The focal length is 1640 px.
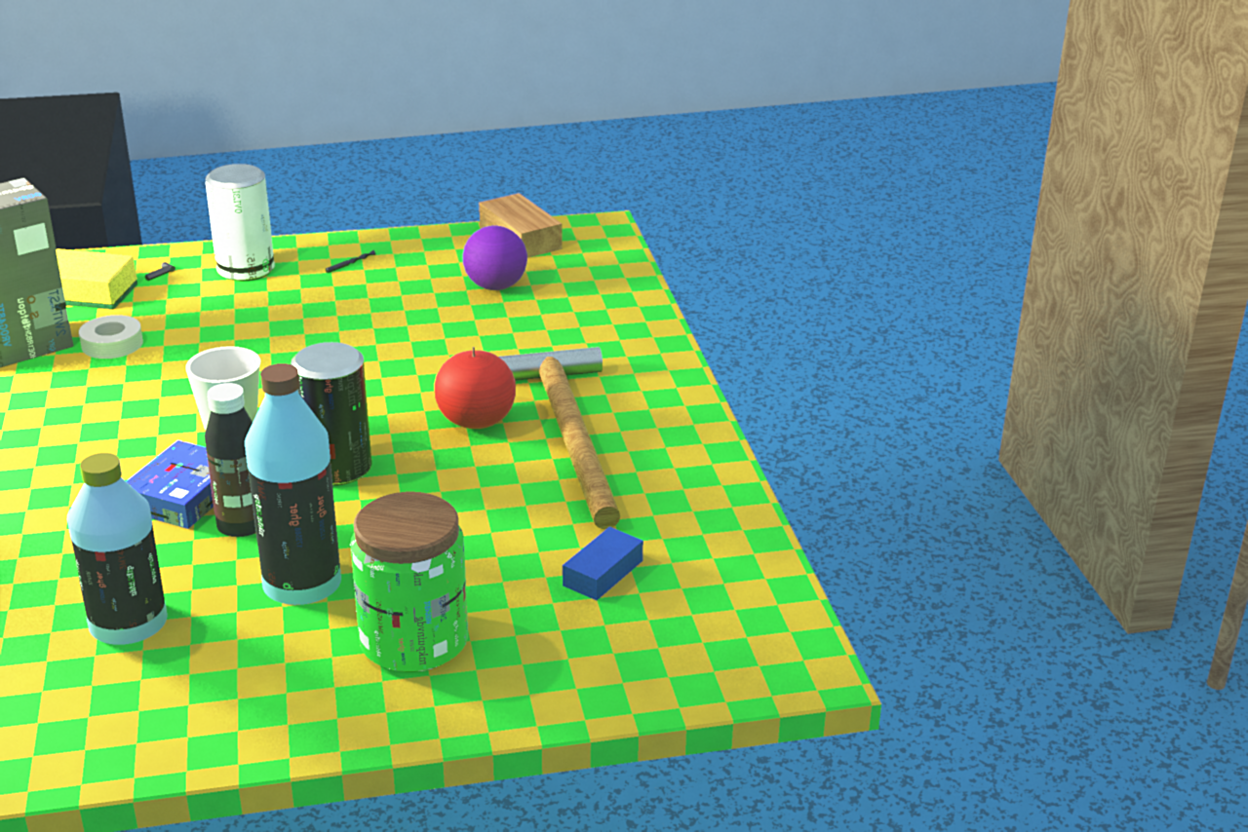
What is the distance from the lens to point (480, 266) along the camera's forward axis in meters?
1.854

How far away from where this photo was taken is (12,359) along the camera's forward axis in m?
1.731

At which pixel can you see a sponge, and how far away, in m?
[96,278], 1.829 m

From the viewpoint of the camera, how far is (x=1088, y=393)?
273.3 cm

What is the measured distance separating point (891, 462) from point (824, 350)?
1.468 ft

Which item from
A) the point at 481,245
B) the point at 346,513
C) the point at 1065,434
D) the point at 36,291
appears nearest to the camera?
the point at 346,513

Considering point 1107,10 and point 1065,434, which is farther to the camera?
point 1065,434

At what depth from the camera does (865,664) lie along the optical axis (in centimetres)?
260.6

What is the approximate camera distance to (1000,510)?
298.6 centimetres

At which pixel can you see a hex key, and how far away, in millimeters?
(160, 271), 1915 millimeters

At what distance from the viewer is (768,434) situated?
3.201m

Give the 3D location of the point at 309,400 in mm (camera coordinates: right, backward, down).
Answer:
(-286, -1496, -14)

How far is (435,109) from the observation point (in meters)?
4.493

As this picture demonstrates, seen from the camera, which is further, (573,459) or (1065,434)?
(1065,434)

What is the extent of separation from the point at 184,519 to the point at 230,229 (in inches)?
19.79

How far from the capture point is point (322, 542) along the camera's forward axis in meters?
1.369

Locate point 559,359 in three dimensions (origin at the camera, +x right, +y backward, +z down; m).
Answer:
(-0.068, -1.712, -0.059)

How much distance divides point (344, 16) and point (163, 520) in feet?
10.005

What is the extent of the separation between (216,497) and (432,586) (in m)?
0.287
